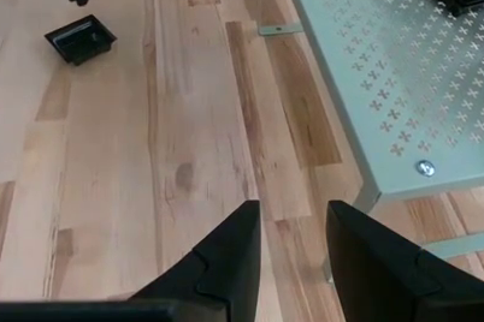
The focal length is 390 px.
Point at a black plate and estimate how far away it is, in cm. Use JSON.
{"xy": [81, 40], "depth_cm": 45.2}
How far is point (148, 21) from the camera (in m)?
0.499
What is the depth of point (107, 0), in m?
0.520
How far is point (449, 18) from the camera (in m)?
0.276
